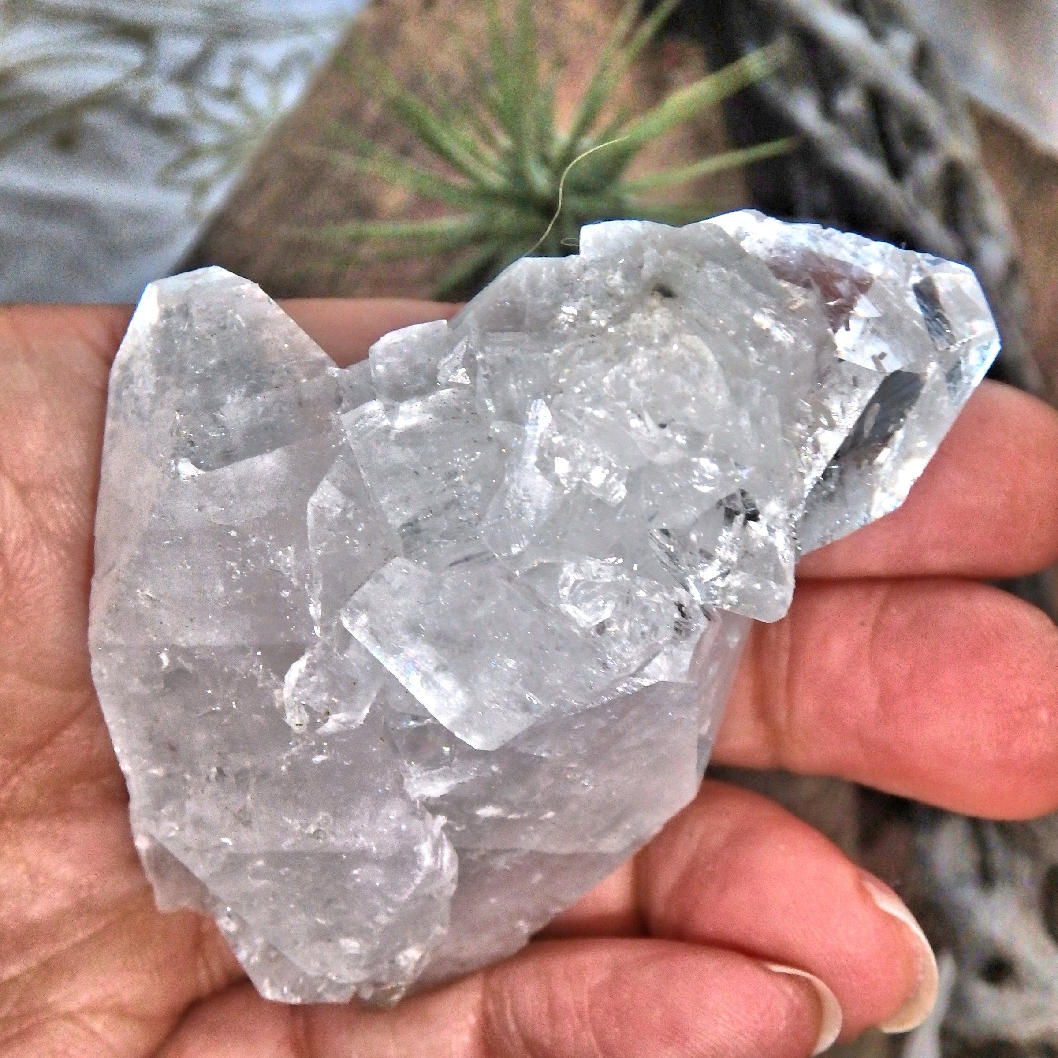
How far off is the apophyllite crystal at pixel 478,568 from whoever took this picture?
(A) 0.066 metres (B) 0.132 metres (C) 0.536 metres (D) 0.267 metres

B

will need to grip the apophyllite crystal at pixel 478,568, how wide is it
(A) 0.210 metres (B) 0.059 metres (C) 0.112 metres (D) 0.032 metres

B

Let me know the depth of the thin plant tendril at pixel 564,188.
(A) 0.097 metres (B) 0.057 metres (C) 0.165 metres

C

